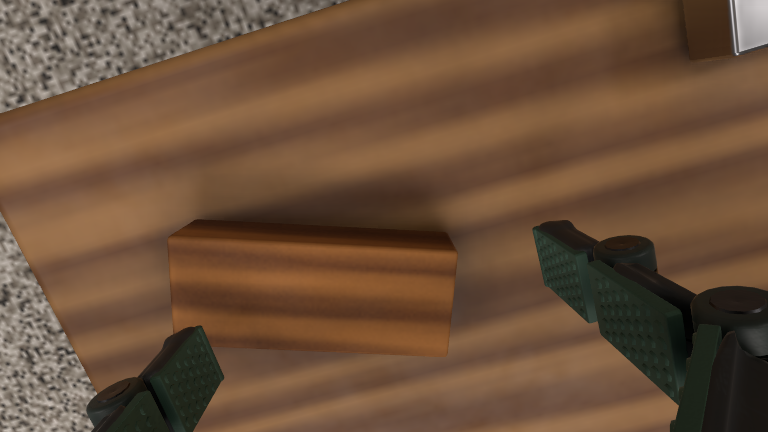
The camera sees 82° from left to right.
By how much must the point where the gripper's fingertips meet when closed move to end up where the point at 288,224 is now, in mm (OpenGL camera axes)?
(-41, 31, -40)

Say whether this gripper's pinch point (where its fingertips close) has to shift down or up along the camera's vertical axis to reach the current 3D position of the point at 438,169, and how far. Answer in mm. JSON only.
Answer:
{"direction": "up", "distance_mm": 56}

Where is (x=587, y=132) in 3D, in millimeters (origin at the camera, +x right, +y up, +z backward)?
(92, 38, -200)

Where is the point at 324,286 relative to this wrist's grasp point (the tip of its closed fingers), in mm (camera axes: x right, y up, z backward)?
(-21, 5, -19)

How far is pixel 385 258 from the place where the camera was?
0.18 m

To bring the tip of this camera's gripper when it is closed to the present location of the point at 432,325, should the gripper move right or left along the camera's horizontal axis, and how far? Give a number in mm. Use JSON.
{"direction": "right", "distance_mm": 25}

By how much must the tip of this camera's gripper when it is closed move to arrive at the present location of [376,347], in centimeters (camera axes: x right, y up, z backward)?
(0.1, -2.2, -2.6)

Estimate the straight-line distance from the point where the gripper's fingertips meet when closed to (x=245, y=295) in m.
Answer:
0.06

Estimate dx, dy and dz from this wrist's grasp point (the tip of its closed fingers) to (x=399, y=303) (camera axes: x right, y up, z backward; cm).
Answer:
(1.0, -0.2, -2.1)

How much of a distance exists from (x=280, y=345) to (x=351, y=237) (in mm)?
56

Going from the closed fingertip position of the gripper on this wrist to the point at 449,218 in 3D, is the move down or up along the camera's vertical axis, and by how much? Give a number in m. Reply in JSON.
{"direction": "up", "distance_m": 0.034}

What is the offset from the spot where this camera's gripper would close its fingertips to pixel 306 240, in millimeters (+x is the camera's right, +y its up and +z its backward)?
(-29, 25, -18)

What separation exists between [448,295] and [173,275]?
0.12 metres

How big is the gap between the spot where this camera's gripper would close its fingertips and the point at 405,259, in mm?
27

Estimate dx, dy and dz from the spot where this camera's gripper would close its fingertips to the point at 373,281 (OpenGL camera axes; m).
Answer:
(-0.001, 0.008, -0.018)

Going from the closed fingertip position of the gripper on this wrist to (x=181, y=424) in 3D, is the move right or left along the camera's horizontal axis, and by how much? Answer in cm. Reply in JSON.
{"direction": "left", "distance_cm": 6.1}

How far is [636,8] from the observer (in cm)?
18.8

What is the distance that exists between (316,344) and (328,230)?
50mm

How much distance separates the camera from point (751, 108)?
199 mm

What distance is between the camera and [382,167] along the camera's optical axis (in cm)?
20.3
